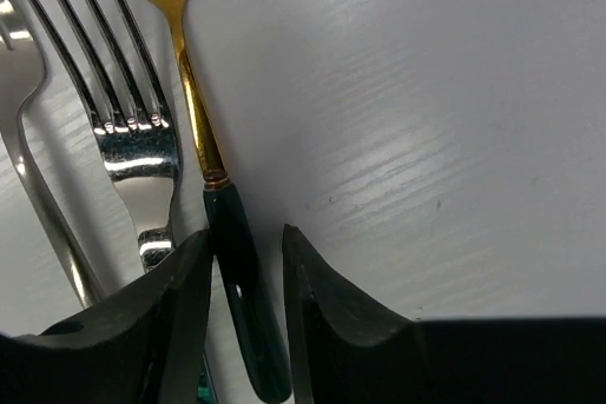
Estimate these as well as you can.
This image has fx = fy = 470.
1. Camera distance of the teal handle at [264, 356]?
15.6 cm
2. What's the minimum gripper opening that fits around the teal handle at [264, 356]?
1.3 cm
